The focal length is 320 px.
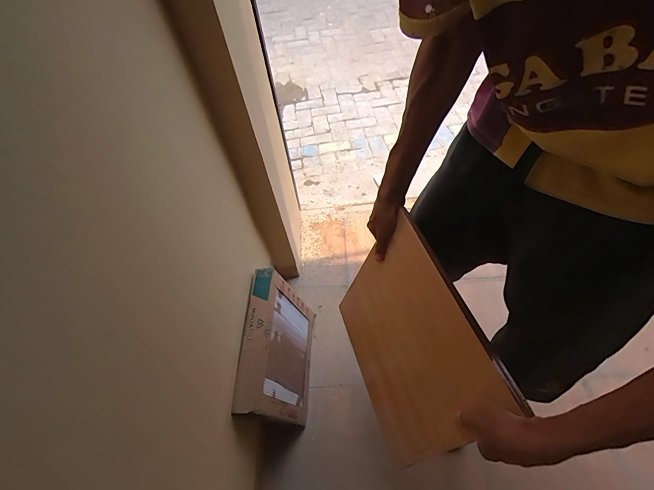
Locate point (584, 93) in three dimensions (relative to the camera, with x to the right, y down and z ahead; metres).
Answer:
(0.228, -0.134, 0.286)

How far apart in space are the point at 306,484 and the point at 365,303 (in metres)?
0.67

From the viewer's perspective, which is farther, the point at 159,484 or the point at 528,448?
the point at 159,484

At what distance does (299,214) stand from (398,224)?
1020mm

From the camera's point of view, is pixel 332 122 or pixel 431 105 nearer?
pixel 431 105

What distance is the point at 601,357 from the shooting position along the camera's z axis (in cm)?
61.5

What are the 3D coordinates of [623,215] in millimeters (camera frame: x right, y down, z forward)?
(405, -39, 441)

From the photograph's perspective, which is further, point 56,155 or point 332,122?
point 332,122

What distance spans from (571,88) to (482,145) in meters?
0.28

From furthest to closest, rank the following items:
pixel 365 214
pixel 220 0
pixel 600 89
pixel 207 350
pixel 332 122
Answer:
pixel 332 122, pixel 365 214, pixel 207 350, pixel 220 0, pixel 600 89

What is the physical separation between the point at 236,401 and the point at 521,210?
740 mm

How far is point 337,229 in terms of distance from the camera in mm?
1567

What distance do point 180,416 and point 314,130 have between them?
1937 millimetres

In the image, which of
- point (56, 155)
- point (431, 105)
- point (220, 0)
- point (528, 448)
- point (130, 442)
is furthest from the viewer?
point (130, 442)

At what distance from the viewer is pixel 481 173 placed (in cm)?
58.1

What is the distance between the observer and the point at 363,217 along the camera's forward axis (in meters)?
1.58

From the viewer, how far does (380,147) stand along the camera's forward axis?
2.06m

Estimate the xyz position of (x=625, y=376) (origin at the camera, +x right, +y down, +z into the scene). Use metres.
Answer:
(1.179, 0.521, 1.278)

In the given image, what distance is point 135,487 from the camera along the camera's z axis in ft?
2.14

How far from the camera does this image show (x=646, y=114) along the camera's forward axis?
26.4cm

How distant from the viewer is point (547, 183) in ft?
1.52

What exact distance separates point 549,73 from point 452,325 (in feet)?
1.40

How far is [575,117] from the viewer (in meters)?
0.31
